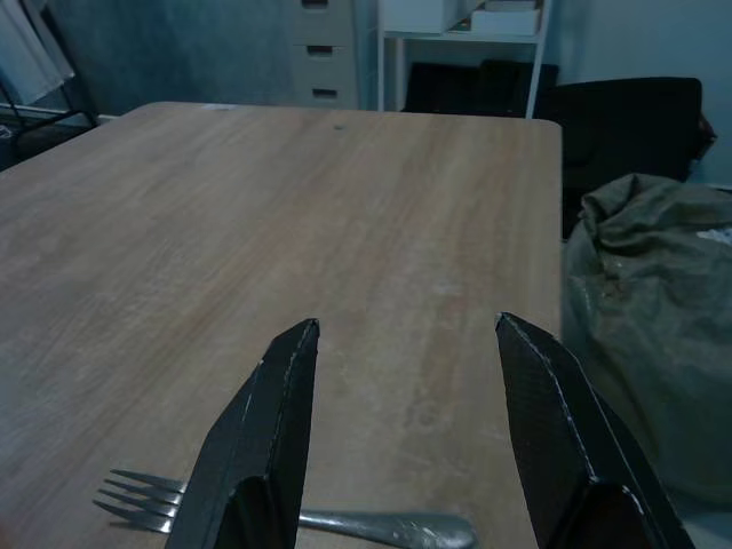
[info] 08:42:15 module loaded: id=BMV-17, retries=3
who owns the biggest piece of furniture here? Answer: can't tell from a photo
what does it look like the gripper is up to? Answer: it looks like it's getting ready to pick up the fork from the table.
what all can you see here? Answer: there's a fork on a wooden table, two dark gripper fingers, a greenish fabric bag or cloth, a drawer unit, a white shelf with boxes, and a black chair.
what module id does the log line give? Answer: the module id is BMV-17.
Less than 29 centimetres between the lens and the silver fork @ [333, 523]? Yes or no? Answer: Yes.
